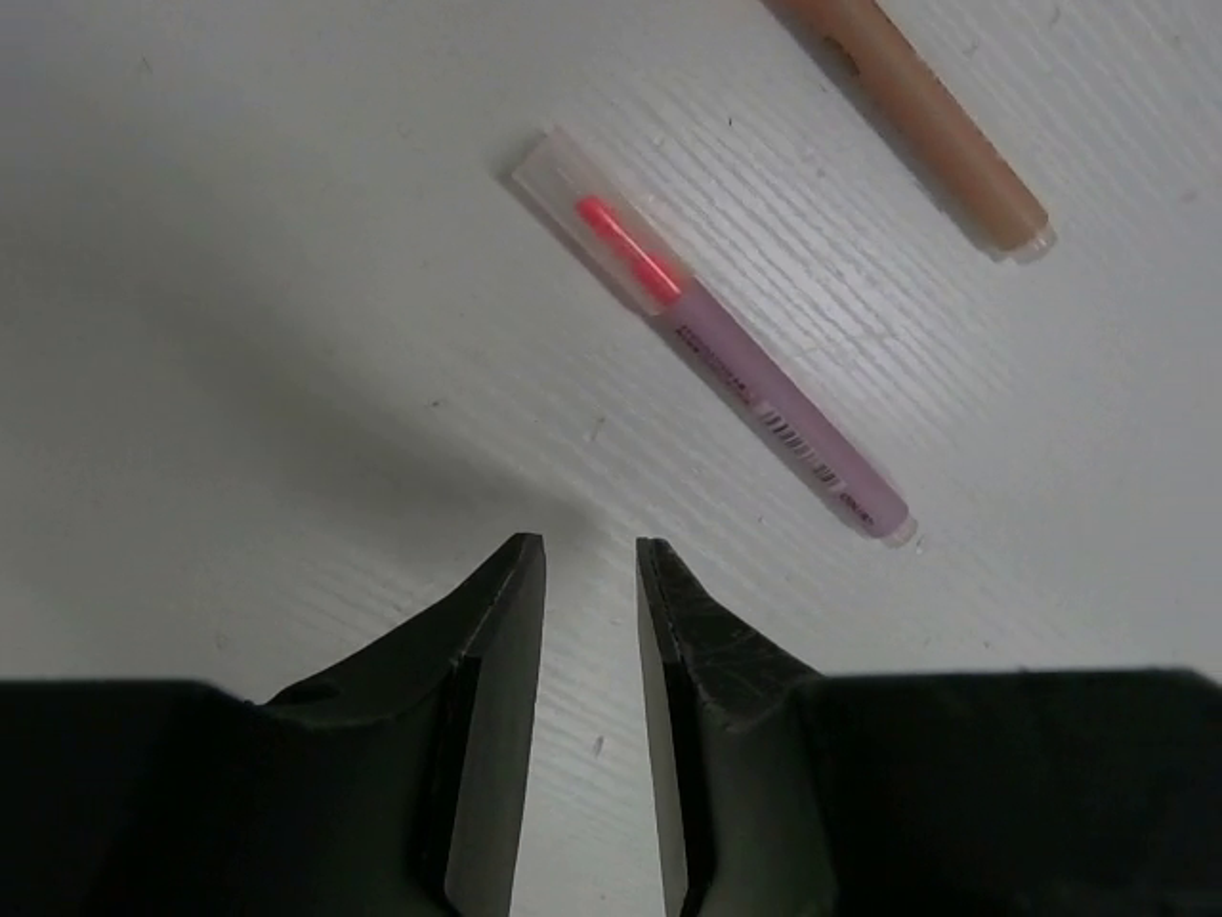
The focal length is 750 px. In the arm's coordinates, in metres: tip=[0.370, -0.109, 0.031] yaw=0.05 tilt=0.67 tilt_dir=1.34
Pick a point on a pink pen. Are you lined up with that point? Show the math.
Pink pen: at (558, 176)
Spot straight below the gripper: (574, 525)
Error right in the picture ≈ -0.002 m
Error up in the picture ≈ 0.071 m
Picture right, in the arm's axes = (cos(yaw), sin(yaw)) = (cos(0.05), sin(0.05)) = (0.999, 0.050)
Picture up, in the arm's axes = (-sin(yaw), cos(yaw)) = (-0.050, 0.999)
Move = error right · picture right + error up · picture up = -0.002 · (0.999, 0.050) + 0.071 · (-0.050, 0.999) = (-0.006, 0.071) m
Target = tip + move = (0.370, -0.109) + (-0.006, 0.071) = (0.364, -0.038) m
Distance to move = √((-0.006)² + 0.071²) = 0.071 m
Lined up (within 0.02 m)? 0.071 ≥ 0.02, so no
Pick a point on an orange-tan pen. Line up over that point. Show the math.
Orange-tan pen: at (902, 85)
Spot straight below the gripper: (574, 525)
Error right in the picture ≈ 0.066 m
Error up in the picture ≈ 0.089 m
Picture right, in the arm's axes = (cos(yaw), sin(yaw)) = (cos(0.05), sin(0.05)) = (0.999, 0.050)
Picture up, in the arm's axes = (-sin(yaw), cos(yaw)) = (-0.050, 0.999)
Move = error right · picture right + error up · picture up = 0.066 · (0.999, 0.050) + 0.089 · (-0.050, 0.999) = (0.061, 0.092) m
Target = tip + move = (0.370, -0.109) + (0.061, 0.092) = (0.431, -0.017) m
Distance to move = √(0.061² + 0.092²) = 0.110 m
Lined up before moving (within 0.02 m)? 0.110 ≥ 0.02, so no
